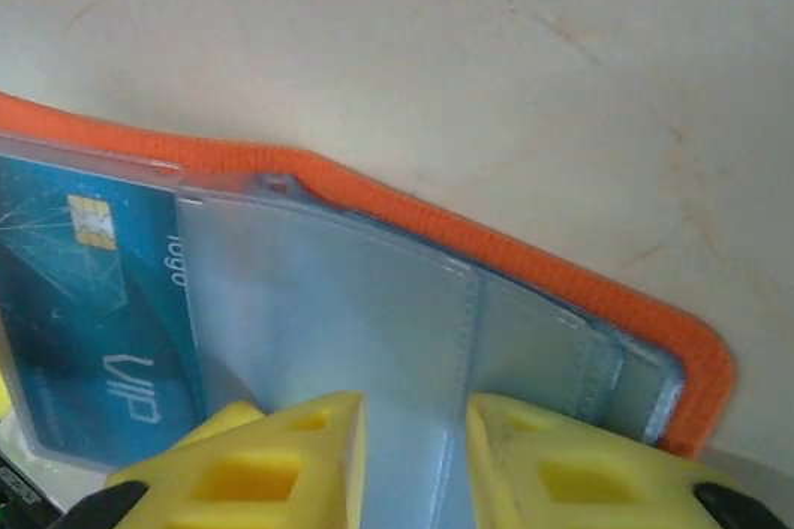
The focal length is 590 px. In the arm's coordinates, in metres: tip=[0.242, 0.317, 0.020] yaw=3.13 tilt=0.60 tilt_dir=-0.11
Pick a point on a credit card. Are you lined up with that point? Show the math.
Credit card: pixel (74, 300)
Where the gripper would land if lowered straight down: (435, 407)
Gap right in the image ≈ -0.076 m
Gap up in the image ≈ 0.003 m
Image right, in the arm's axes = (cos(yaw), sin(yaw)) = (cos(3.13), sin(3.13)) = (-1.000, 0.012)
Image up, in the arm's axes = (-sin(yaw), cos(yaw)) = (-0.012, -1.000)
Move = gap right × image right + gap up × image up = -0.076 × (-1.000, 0.012) + 0.003 × (-0.012, -1.000) = (0.076, -0.004) m
Goal = tip + move = (0.242, 0.317) + (0.076, -0.004) = (0.318, 0.313) m
Distance to move = √(0.076² + (-0.004)²) = 0.076 m
Lined up (within 0.02 m)? 0.076 ≥ 0.02, so no
